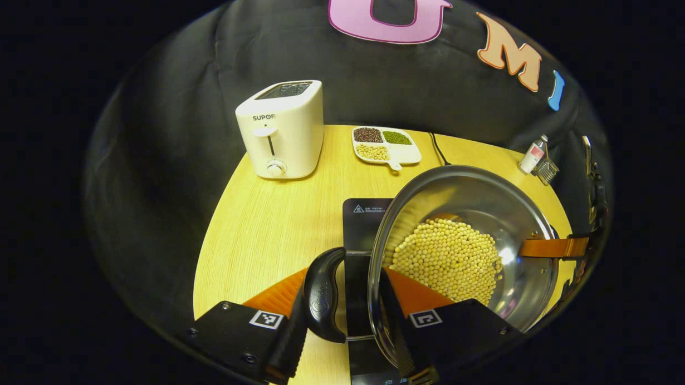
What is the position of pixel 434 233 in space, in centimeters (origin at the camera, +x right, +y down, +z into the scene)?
(11.5, 5.9, 19.6)

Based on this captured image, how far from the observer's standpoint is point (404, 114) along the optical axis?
432mm

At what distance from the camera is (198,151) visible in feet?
1.127

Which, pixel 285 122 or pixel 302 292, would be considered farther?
pixel 285 122

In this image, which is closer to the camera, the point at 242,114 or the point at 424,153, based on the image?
the point at 242,114

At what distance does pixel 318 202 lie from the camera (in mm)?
283

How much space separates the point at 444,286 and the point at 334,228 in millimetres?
174

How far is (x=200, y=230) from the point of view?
16.00 inches

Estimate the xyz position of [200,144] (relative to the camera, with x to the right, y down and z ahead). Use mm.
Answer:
(-375, -142, 340)

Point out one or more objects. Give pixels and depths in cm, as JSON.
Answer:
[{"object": "black loop handle", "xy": [324, 301], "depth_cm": 9.2}, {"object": "wooden table", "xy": [268, 223], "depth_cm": 24.8}, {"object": "black induction cooktop", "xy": [364, 223], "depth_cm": 20.6}]

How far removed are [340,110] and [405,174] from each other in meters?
0.262

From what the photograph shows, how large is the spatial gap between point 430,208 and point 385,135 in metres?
0.291

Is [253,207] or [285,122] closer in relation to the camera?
[285,122]

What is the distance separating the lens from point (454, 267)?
0.173 meters

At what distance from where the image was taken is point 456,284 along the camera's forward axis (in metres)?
0.158

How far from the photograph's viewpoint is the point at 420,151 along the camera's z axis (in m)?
0.405

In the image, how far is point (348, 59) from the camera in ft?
1.003

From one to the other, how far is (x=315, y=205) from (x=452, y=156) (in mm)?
387
